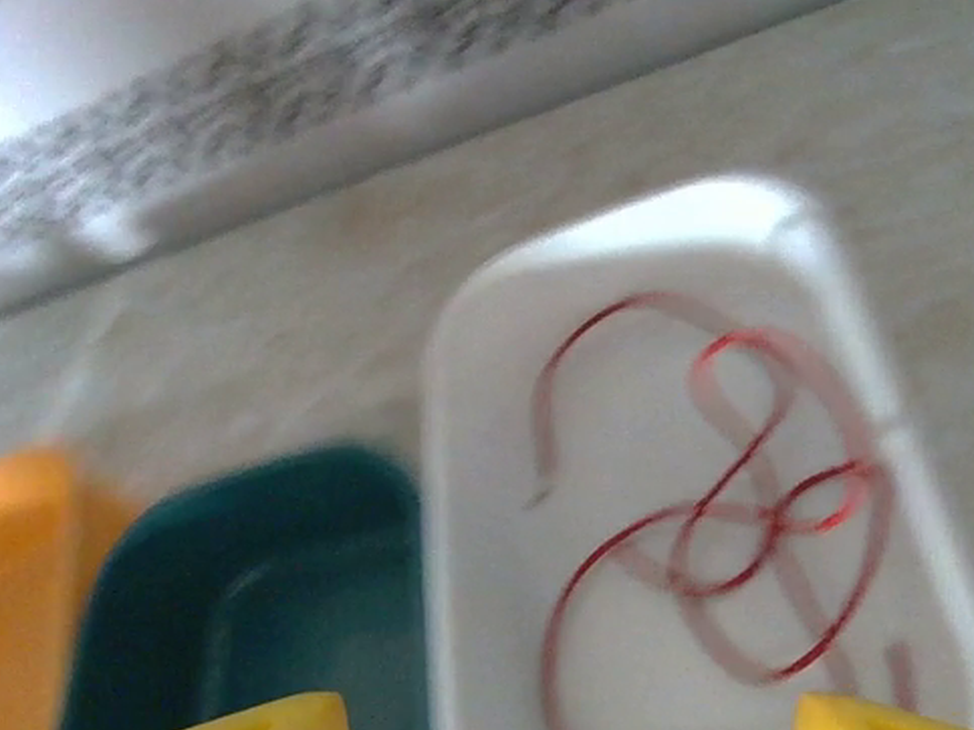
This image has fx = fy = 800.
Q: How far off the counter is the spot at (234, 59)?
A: 92 millimeters
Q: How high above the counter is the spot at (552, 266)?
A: 54 millimeters
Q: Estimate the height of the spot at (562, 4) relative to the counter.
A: 47 millimeters
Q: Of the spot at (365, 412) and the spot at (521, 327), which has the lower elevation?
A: the spot at (365, 412)
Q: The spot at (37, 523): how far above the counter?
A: 24 millimeters
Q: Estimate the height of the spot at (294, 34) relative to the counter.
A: 90 millimeters
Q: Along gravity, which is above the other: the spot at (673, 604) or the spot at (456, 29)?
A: the spot at (456, 29)
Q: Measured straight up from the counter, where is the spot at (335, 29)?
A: 84 millimeters
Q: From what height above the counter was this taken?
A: 297 millimeters
